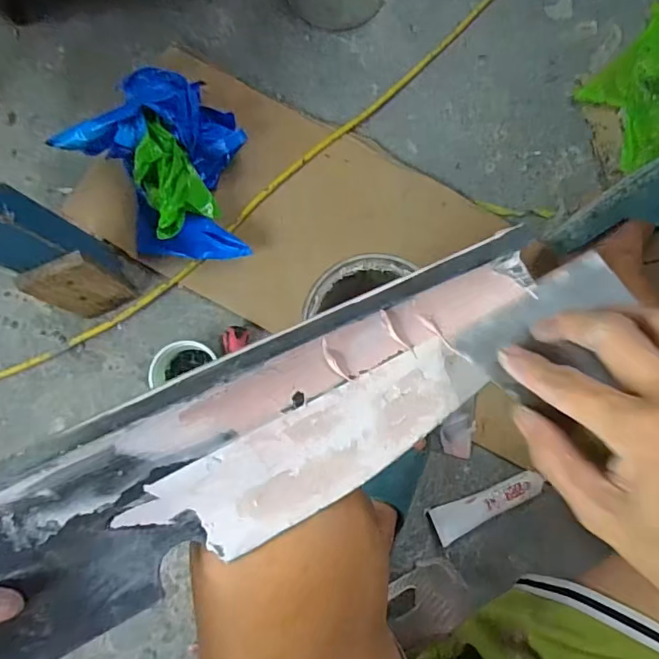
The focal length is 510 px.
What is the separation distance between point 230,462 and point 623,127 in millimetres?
831

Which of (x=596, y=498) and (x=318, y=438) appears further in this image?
(x=318, y=438)

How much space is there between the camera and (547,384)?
224 mm

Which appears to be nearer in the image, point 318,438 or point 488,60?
point 318,438

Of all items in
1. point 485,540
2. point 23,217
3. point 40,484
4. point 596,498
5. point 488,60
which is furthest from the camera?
point 488,60

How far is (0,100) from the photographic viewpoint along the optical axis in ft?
2.894

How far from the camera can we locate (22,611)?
0.833 feet

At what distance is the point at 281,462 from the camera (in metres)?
0.271

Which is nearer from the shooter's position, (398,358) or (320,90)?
(398,358)

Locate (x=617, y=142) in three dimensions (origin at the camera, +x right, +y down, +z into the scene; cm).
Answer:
(46.6, -30.0, 77.3)

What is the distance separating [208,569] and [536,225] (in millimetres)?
703

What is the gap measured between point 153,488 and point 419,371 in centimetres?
14.5

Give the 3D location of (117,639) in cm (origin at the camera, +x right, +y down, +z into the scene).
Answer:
(-28.1, 42.5, 73.7)

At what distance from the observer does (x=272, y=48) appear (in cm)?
85.2

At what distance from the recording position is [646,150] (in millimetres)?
763

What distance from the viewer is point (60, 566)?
10.13 inches

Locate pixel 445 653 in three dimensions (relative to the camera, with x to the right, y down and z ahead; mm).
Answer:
(106, 290, 442)

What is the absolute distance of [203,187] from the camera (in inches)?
30.27

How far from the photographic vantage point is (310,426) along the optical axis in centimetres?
27.1

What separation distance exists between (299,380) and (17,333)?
0.700 metres

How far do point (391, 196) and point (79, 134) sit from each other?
0.436m

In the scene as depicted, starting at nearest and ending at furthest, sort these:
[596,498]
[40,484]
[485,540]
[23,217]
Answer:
[596,498] < [40,484] < [23,217] < [485,540]

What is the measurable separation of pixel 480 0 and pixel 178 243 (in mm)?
630
